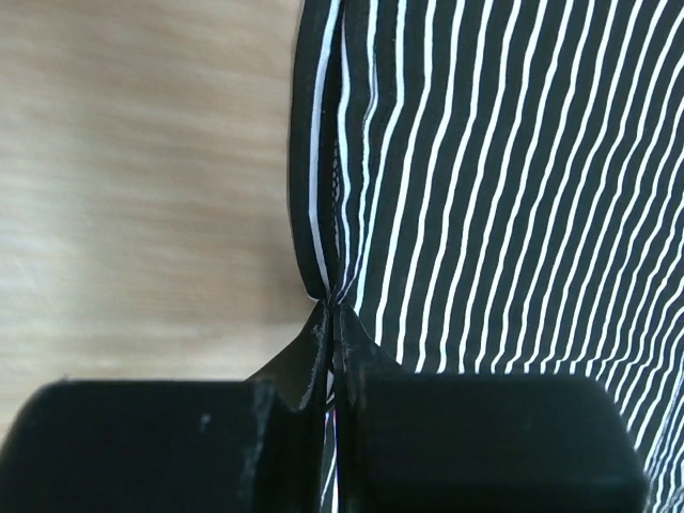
How far from the camera would you say the spot at (444, 313) is? (Unit: inches)
=> The spot at (444, 313) lies at roughly 6.8 in from the camera.
closer to camera: the spot at (430, 219) or the spot at (78, 179)?
=> Weighing the spot at (430, 219) against the spot at (78, 179) for camera distance, the nearer is the spot at (78, 179).
Depth reading at the spot at (61, 283)? (Unit: inches)
=> From where the picture was taken, the spot at (61, 283) is about 4.9 in away.
Checking: how far is the spot at (462, 264) from my camera right now? (Unit: inches)
=> The spot at (462, 264) sits 6.6 in from the camera.
If I'm looking through this camera, how far away is the spot at (182, 30)? (Unit: inches)
=> The range from the camera to the spot at (182, 30) is 4.3 in.
Give the 3D distance separating the spot at (431, 289) and the spot at (444, 313). (Unit: inches)
=> The spot at (444, 313) lies at a distance from the spot at (431, 289) of about 0.5 in.
